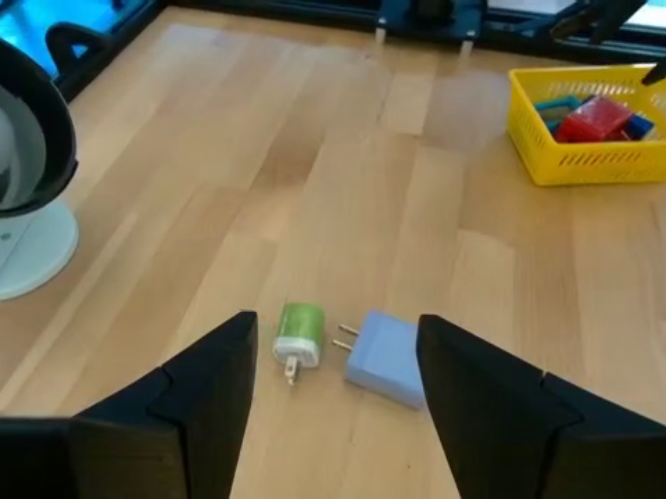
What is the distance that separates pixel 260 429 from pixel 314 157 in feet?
0.854

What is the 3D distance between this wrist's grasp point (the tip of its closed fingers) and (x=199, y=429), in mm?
51

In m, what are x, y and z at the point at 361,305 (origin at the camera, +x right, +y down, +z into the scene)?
(0.020, 0.042, 0.341)

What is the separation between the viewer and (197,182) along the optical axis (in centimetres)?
41.1

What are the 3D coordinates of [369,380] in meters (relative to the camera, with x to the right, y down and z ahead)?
(0.023, 0.084, 0.288)

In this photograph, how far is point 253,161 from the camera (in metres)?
0.432

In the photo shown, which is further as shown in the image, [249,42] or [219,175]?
[249,42]

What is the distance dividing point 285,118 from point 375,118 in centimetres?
9.5

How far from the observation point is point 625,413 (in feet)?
0.212

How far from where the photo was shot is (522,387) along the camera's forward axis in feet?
0.232

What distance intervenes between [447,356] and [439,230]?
0.310 meters

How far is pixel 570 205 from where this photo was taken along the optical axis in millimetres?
416

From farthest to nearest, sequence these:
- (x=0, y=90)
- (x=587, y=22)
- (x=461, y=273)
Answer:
(x=587, y=22) > (x=461, y=273) > (x=0, y=90)

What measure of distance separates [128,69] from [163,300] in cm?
33.8

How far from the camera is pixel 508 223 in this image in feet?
1.306

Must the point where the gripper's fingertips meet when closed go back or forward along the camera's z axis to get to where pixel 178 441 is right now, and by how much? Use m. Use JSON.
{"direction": "back", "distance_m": 0.054}

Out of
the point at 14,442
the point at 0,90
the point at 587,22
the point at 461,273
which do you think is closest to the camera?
the point at 14,442

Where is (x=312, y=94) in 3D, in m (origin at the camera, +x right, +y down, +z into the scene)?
(-0.024, -0.173, 0.503)

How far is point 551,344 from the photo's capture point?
330 mm

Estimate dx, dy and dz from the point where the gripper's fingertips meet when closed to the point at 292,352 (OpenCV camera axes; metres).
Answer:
(-0.028, 0.047, 0.180)

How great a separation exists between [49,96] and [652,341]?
44.5 centimetres

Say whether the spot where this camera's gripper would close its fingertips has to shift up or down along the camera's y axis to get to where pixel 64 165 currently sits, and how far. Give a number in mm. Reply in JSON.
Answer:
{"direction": "up", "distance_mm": 74}

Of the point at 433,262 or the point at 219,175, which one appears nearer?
the point at 433,262

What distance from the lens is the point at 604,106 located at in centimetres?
42.9

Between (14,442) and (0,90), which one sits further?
(0,90)

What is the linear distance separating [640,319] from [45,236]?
1.536ft

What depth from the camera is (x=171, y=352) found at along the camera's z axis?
1.007 feet
